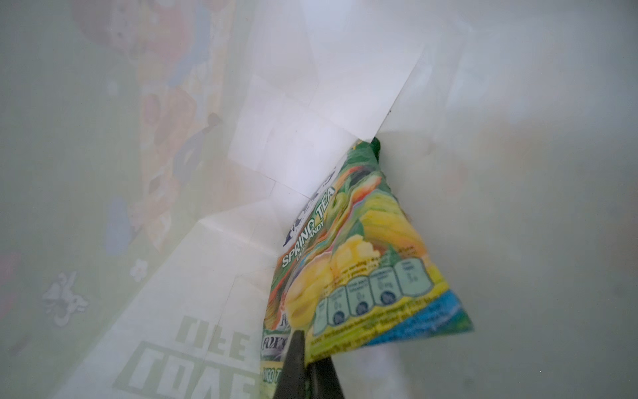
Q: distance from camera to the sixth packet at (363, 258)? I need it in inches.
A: I'd say 3.4in.
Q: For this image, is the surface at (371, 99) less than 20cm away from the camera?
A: Yep
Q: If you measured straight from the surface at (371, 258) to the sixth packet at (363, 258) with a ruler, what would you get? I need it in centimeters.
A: Straight line: 0.3cm.
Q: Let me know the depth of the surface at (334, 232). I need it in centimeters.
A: Its depth is about 11.4cm.
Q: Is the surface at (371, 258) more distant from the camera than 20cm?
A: Nope
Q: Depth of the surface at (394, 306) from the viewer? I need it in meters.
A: 0.067m from the camera.
